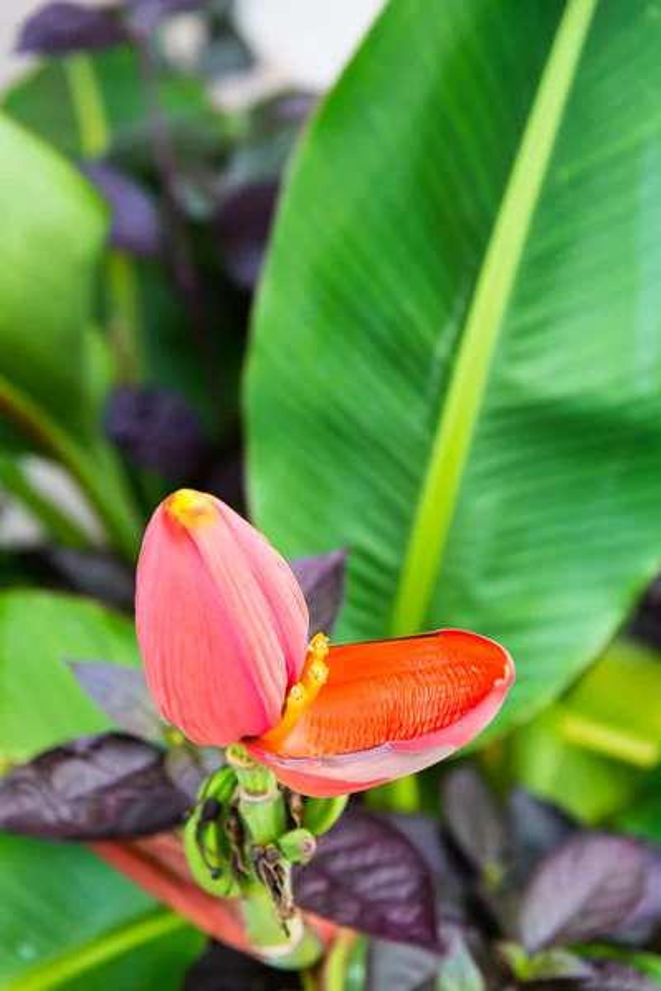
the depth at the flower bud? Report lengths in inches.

16.9 inches

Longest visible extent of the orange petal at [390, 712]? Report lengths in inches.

3.1 inches

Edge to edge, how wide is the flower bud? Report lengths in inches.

1.9 inches

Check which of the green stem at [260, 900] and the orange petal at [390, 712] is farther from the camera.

the green stem

